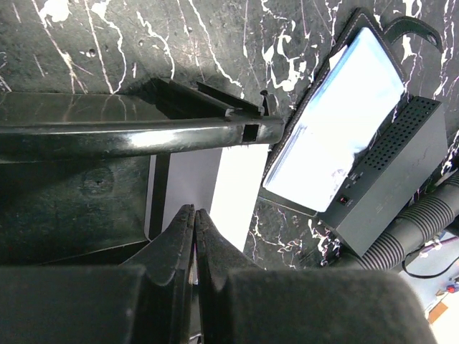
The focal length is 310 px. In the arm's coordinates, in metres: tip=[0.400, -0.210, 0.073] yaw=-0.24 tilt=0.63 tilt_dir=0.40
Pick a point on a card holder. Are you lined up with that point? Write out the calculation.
Card holder: at (406, 25)
Going straight down, the gripper lands at: (157, 173)
Offset right in the image ≈ 0.226 m
Offset up in the image ≈ 0.072 m
Image right, in the arm's axes = (cos(yaw), sin(yaw)) = (cos(-0.24), sin(-0.24)) = (0.971, -0.238)
Image up, in the arm's axes = (-sin(yaw), cos(yaw)) = (0.238, 0.971)
Move = offset right × image right + offset up × image up = 0.226 × (0.971, -0.238) + 0.072 × (0.238, 0.971) = (0.237, 0.016) m
New position = tip + move = (0.400, -0.210) + (0.237, 0.016) = (0.637, -0.194) m
Length of the move = √(0.237² + 0.016²) = 0.238 m
Lined up (within 0.02 m)? 0.238 ≥ 0.02, so no
